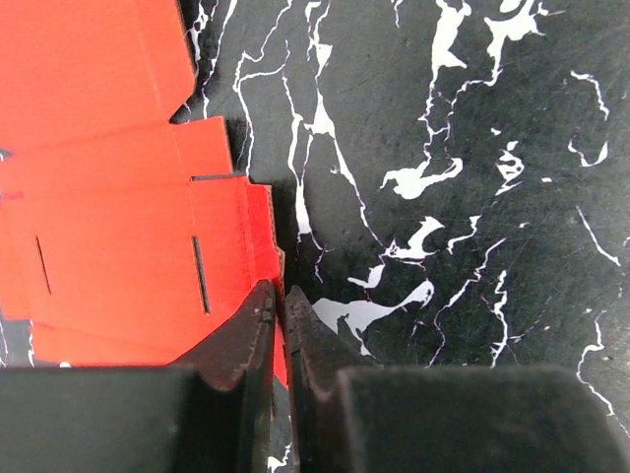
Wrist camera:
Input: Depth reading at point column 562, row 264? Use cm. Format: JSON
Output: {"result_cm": 11.4}
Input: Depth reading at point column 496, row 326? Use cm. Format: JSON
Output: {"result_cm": 12.5}
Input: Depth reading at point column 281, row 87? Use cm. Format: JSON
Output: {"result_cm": 14.0}
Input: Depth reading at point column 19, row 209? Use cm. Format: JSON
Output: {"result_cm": 22.9}
